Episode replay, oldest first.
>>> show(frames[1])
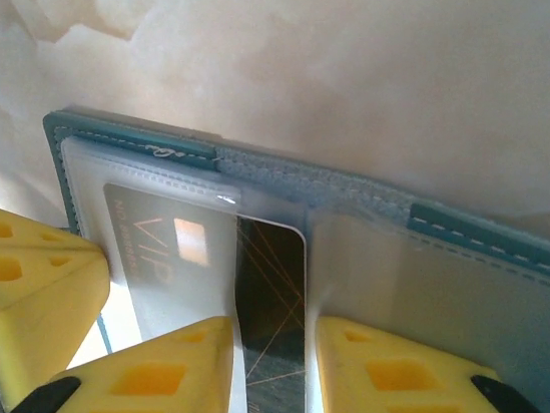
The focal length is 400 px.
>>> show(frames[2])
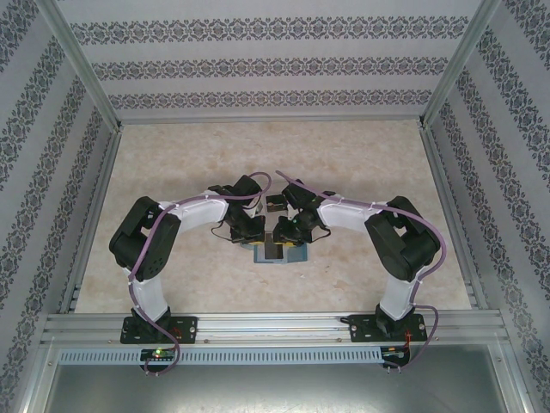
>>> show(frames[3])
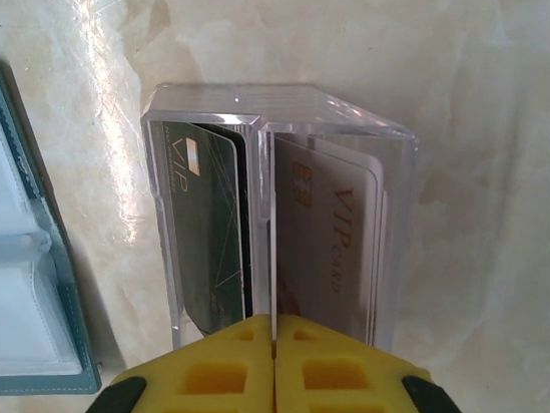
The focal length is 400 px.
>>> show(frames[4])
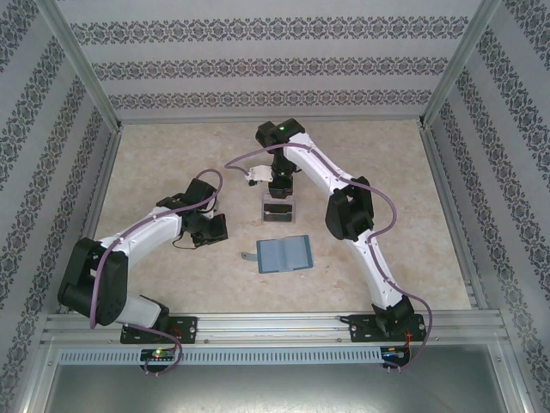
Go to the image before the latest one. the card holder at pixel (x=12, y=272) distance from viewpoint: 164 mm
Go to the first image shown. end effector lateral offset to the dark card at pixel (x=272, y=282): Left by 1 mm
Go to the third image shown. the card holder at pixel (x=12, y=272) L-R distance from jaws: Left by 110 mm
